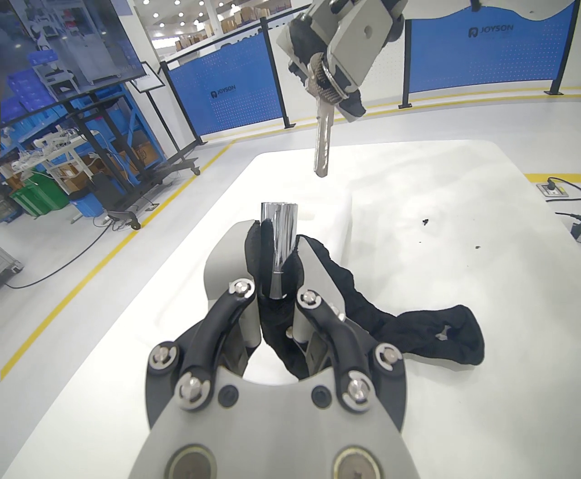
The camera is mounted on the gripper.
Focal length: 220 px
Query: What is the depth value of the surface at 214,346? Give it in millimeters.
Result: 68
Query: Quick one: depth of the surface at 199,63? Give it in millimeters.
Result: 2763
Query: the depth at the surface at 61,360? Give it in millimeters.
Result: 1023
Query: Distance of the surface at 504,96 from the lens? Give it in millimeters.
Result: 2054
Query: does the surface at 477,361 exceed 280 mm in distance from the camera
(yes/no)
Result: No.
Query: Seen from the camera, which is farther off, the surface at 494,316 or the surface at 268,68?
Result: surface at 268,68
